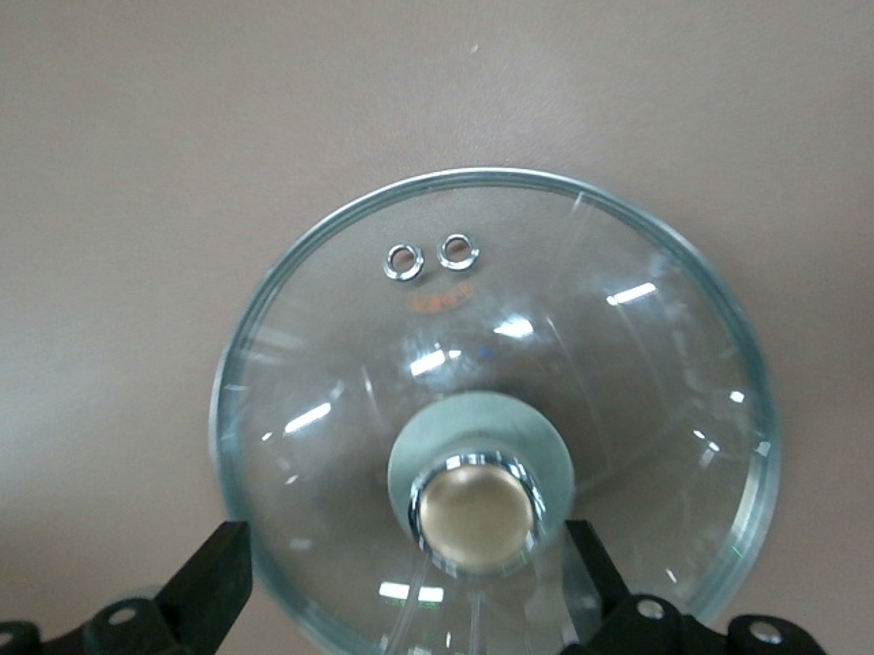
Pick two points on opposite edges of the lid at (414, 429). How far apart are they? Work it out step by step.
True size ≈ 23.8 cm
Opposite edges: (219, 471), (760, 356)
Apparent size = √((760 - 219)² + (471 - 356)²) = 553 px
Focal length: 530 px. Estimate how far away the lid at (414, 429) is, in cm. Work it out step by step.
Depth = focal length × true size / apparent size = 530 × 23.8 / 553 = 22.8 cm
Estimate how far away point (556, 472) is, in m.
0.192
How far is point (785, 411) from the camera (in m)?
0.218
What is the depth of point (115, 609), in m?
0.103
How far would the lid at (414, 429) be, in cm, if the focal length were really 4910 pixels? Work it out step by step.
Depth = focal length × true size / apparent size = 4910 × 23.8 / 553 = 211.3 cm
